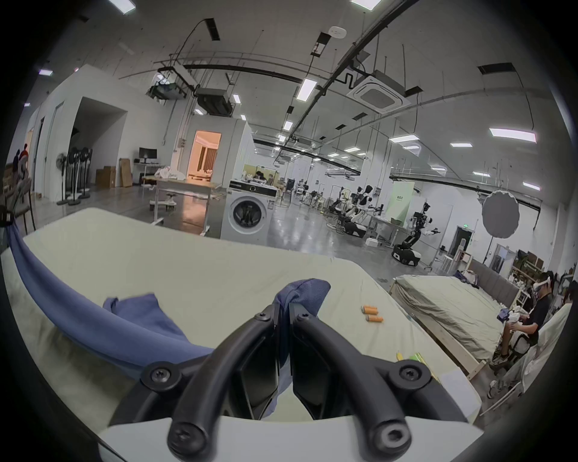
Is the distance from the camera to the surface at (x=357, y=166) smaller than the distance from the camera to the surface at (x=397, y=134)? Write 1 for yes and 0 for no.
0
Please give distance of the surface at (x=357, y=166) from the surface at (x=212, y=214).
around 798 cm
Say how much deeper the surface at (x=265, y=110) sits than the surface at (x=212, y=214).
around 428 cm
